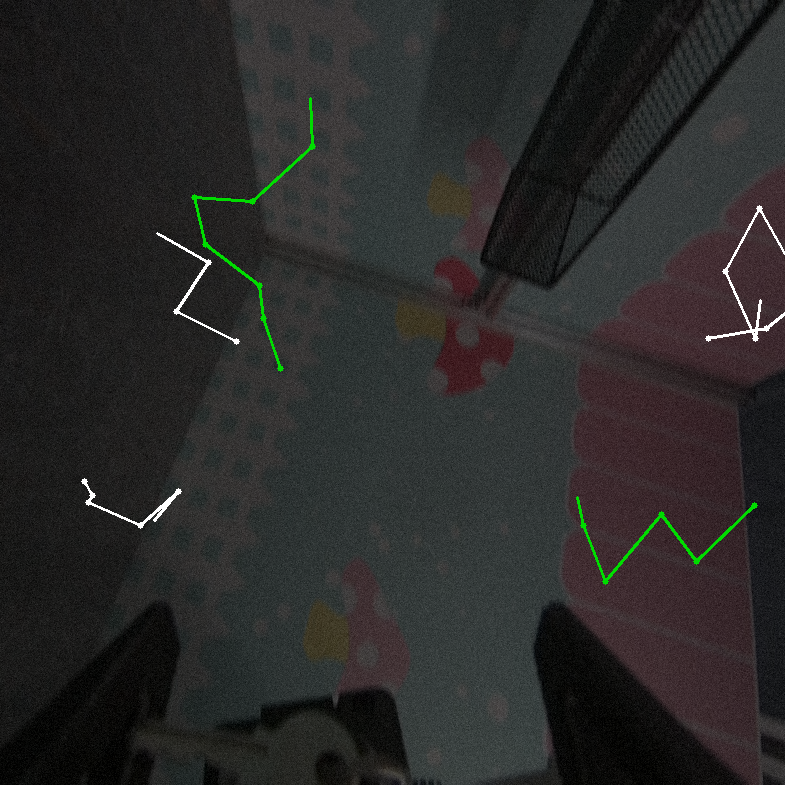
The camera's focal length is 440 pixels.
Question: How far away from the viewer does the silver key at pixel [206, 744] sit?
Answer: roughly 3.0 in

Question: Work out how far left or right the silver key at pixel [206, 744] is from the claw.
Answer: left: 1.0 in

